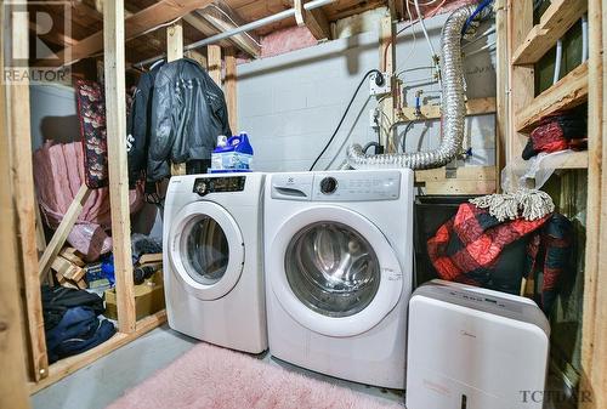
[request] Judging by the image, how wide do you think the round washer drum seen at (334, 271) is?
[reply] Approx. 0.6 m
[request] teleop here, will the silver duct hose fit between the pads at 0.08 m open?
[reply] No
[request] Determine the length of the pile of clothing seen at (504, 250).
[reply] Approx. 0.6 m
